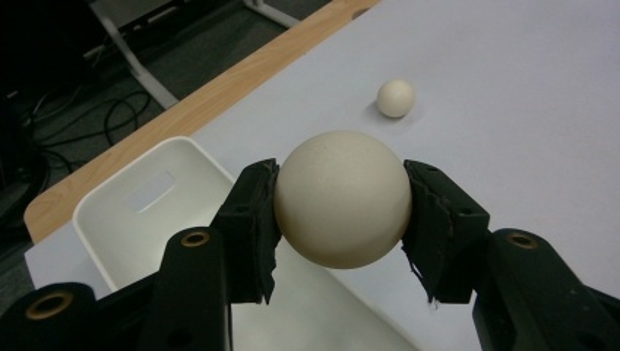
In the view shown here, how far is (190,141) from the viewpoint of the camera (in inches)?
9.57

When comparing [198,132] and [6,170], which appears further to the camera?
[6,170]

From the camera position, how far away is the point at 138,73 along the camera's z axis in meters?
1.585

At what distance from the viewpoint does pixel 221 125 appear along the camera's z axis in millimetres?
391

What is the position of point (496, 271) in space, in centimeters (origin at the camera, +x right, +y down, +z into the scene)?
(3.8, 2.0, 6.5)

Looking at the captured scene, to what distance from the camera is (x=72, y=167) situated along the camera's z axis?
135.1cm

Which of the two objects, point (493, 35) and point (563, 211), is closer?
point (563, 211)

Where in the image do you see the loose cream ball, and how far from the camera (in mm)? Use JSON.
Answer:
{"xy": [395, 97], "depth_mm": 328}

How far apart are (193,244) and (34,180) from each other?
171.1 cm

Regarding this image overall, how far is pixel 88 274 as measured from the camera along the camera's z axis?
0.300 metres

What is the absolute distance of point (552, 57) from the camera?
37.2 cm

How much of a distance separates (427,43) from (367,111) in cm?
15.0

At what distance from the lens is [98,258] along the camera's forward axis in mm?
199

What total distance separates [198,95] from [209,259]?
44.7cm

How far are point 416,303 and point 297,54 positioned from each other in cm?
38.9

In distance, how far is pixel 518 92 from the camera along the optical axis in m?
0.349

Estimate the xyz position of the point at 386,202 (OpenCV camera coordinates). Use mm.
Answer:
(19, 7, 80)

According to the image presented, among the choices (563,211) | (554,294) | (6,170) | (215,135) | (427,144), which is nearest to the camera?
(554,294)
